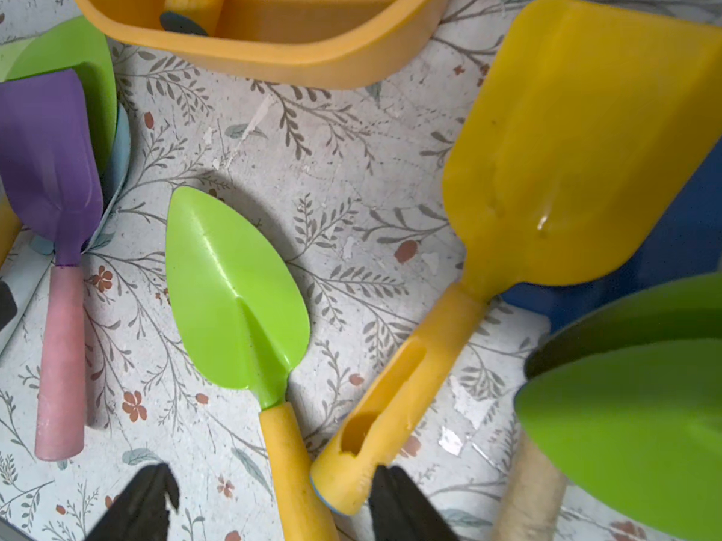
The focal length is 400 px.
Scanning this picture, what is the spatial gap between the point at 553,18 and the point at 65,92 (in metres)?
0.224

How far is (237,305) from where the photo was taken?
0.204 m

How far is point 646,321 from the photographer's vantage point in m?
0.154

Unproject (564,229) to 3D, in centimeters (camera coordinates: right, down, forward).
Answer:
(7.4, -1.5, 17.3)

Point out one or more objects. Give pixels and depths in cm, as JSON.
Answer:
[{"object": "green shovel", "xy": [237, 290], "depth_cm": 20.3}]

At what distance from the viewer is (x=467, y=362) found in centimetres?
19.1

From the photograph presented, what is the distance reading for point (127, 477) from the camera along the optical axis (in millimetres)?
226

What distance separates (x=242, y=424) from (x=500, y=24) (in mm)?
212

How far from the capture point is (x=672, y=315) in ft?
0.506

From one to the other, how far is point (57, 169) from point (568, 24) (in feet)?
0.815

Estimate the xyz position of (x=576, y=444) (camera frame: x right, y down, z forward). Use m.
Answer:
(0.070, 0.055, 0.158)

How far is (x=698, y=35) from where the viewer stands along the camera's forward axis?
0.145m

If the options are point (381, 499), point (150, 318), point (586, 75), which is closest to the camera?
point (381, 499)

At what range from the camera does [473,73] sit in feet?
0.608

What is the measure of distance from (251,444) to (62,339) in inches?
4.85

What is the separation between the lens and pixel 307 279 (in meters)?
0.202

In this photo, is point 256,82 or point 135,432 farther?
point 135,432

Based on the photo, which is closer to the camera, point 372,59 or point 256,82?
point 372,59
